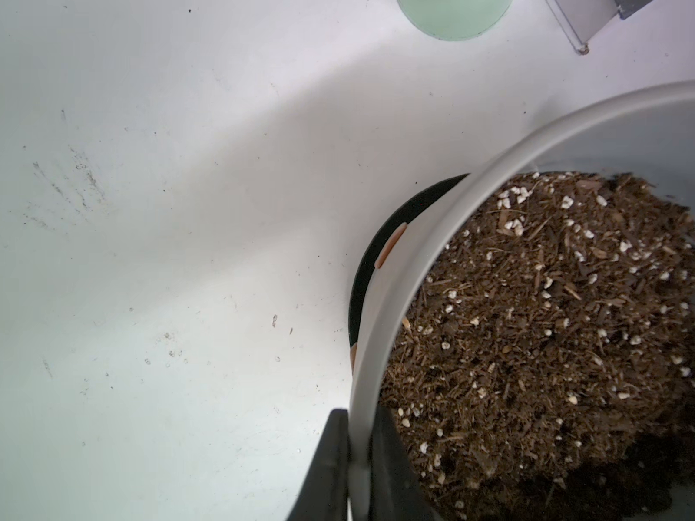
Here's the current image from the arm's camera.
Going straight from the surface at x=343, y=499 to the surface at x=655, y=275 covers 6.9 inches.
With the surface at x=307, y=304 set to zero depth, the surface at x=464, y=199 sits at -6.9 inches.
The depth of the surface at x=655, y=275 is 5.4 inches.
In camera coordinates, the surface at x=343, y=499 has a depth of 2.5 inches.
